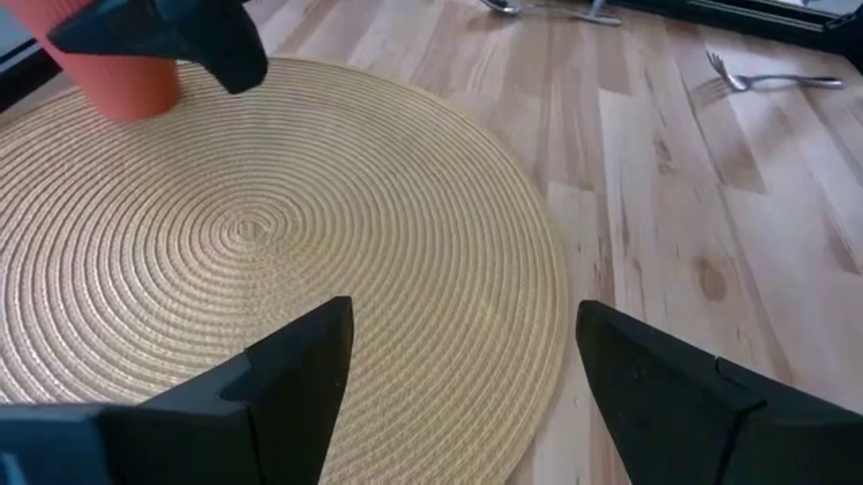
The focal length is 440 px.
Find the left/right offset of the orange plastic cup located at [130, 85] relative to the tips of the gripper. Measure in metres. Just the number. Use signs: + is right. -0.210
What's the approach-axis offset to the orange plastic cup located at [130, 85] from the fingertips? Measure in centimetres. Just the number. 20.4
